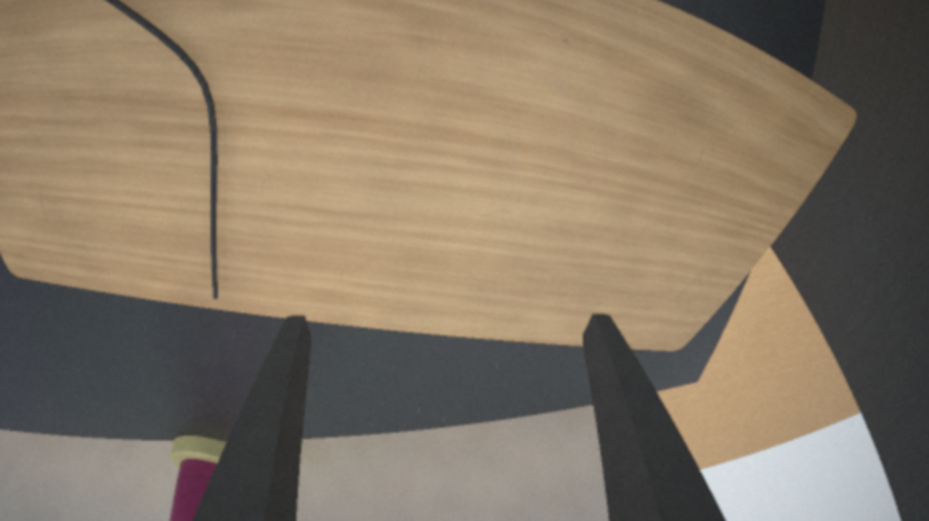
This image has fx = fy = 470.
* **end effector tip to pixel x=154, y=153 distance:** 0.164 metres
* **pixel x=13, y=207 ahead of fingertips along the gripper's pointing direction:** 0.097 metres
* **pixel x=13, y=207 lateral side vs the fingertips:** left
* **distance, fingertips to pixel x=411, y=395:** 0.244 metres
